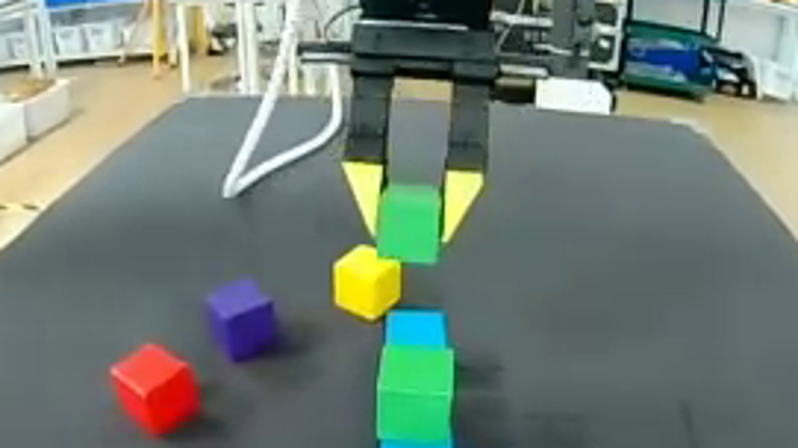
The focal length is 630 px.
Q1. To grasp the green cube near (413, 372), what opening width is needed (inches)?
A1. To fit around the green cube near (413, 372), the fingers should spread 1.1 in.

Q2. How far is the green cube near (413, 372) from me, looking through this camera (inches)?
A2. The green cube near (413, 372) appears at a camera distance of 9.8 in.

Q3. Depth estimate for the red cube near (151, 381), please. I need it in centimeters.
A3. From where the picture was taken, the red cube near (151, 381) is about 28.3 cm away.

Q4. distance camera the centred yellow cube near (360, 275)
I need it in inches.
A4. The centred yellow cube near (360, 275) has a depth from the camera of 14.6 in.

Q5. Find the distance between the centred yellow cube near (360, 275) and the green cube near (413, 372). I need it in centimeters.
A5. As the crow flies, the centred yellow cube near (360, 275) to the green cube near (413, 372) is 13.0 cm.

